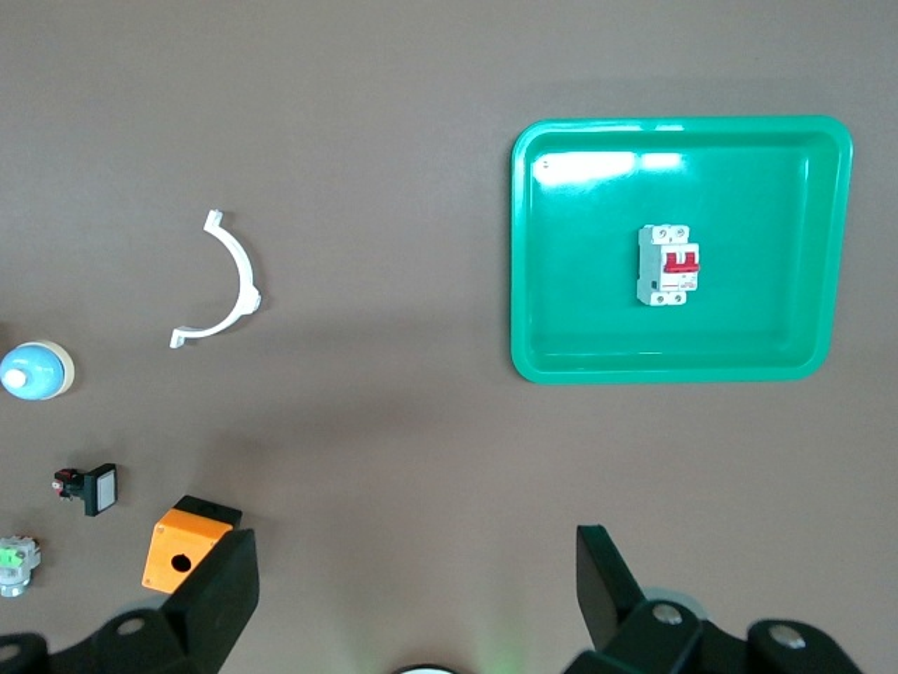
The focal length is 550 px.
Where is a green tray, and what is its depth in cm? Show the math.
Position in the image: (755, 186)
Edges: (511, 249), (839, 249)
Apparent size = 839 - 511 = 328 px
Real size ≈ 32.9 cm
Depth = focal length × real size / apparent size = 550 × 32.9 / 328 = 55.2 cm
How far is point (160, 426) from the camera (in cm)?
61.0
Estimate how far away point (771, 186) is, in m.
0.56
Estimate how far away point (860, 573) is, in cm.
64.1
